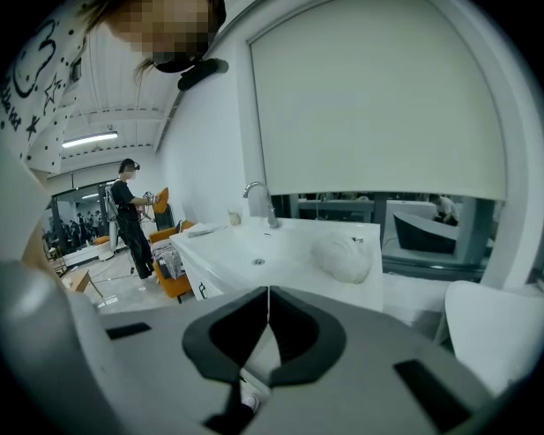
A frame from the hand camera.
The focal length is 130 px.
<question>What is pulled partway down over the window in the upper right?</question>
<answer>A pale roller blind</answer>
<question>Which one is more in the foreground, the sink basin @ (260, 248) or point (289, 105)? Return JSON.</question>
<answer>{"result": "sink basin @ (260, 248)"}</answer>
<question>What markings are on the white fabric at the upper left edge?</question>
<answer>Black doodles, including stars and dots</answer>
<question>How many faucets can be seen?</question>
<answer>There is one faucet.</answer>
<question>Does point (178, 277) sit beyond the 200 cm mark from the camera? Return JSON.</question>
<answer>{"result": false}</answer>
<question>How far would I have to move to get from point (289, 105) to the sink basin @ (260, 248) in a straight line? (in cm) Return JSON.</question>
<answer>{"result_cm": 89.2}</answer>
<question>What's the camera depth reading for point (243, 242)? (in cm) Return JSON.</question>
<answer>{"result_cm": 66.4}</answer>
